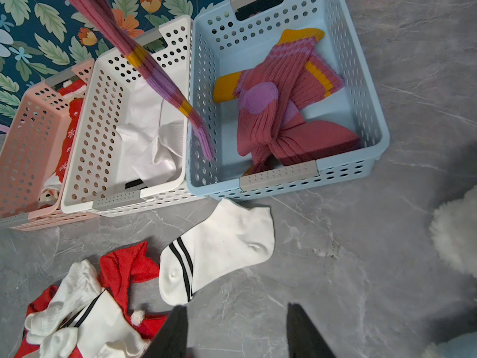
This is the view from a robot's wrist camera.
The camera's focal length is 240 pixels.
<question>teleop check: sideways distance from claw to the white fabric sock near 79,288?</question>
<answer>22.7 cm to the left</answer>
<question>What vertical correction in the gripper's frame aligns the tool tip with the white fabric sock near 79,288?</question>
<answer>21.1 cm down</answer>
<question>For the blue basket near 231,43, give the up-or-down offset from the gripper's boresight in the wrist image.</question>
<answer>9.6 cm up</answer>
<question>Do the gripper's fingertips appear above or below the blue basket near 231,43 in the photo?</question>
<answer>below</answer>
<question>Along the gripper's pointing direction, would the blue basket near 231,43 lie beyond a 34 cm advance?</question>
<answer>yes</answer>
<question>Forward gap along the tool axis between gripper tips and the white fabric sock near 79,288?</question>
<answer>approx. 19.3 cm</answer>
